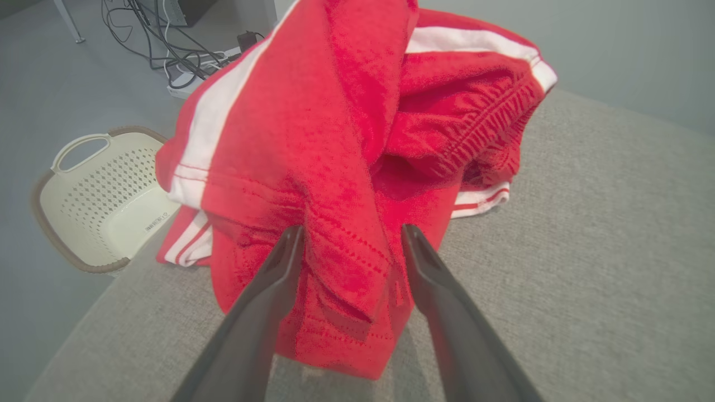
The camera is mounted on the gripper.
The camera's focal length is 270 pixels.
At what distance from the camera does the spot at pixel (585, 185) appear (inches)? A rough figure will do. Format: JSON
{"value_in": 7}

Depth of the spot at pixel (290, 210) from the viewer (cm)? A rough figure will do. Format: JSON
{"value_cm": 10}

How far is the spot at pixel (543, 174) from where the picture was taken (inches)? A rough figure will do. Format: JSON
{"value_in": 7}

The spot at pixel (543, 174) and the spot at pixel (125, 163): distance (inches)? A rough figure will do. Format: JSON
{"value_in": 28}

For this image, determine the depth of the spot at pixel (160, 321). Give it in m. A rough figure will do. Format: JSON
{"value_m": 0.14}

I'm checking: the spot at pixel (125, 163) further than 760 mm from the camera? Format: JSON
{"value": false}

